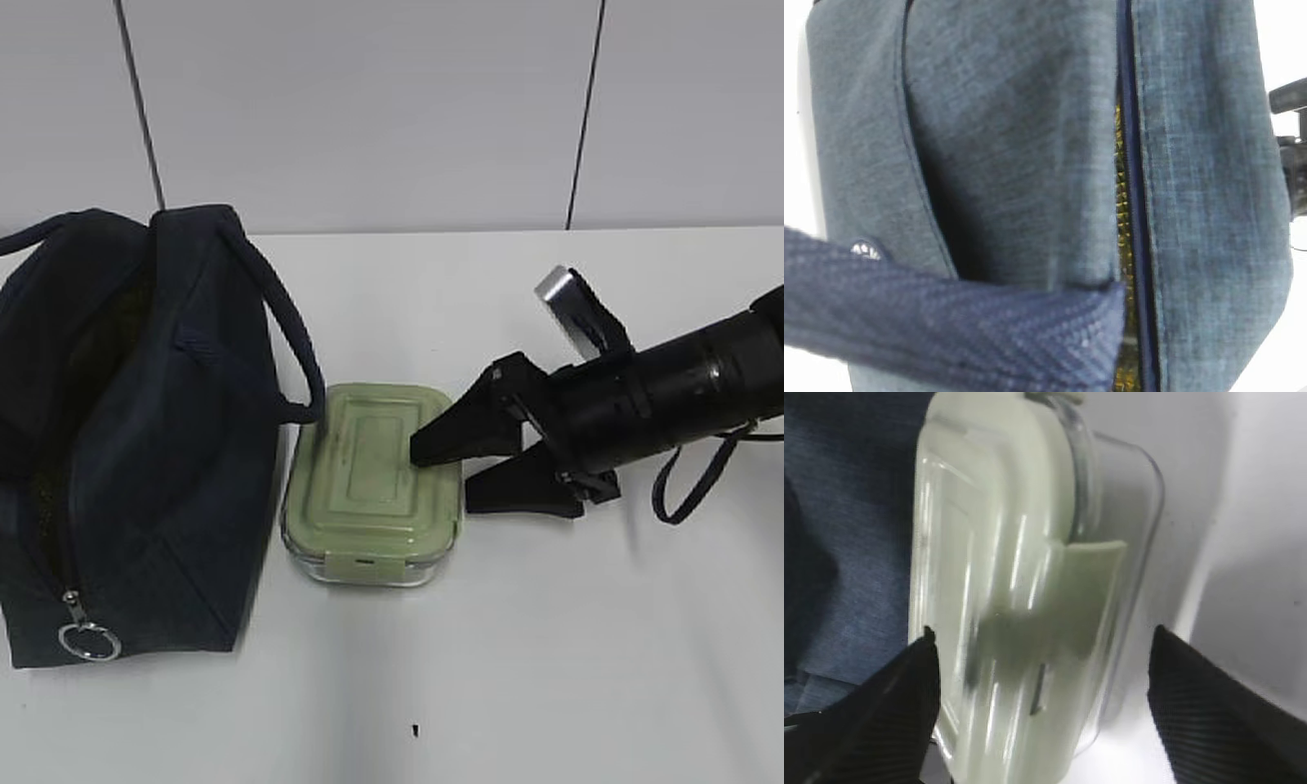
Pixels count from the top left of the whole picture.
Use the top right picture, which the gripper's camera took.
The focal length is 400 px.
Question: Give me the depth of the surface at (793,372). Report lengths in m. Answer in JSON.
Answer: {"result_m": 0.280}

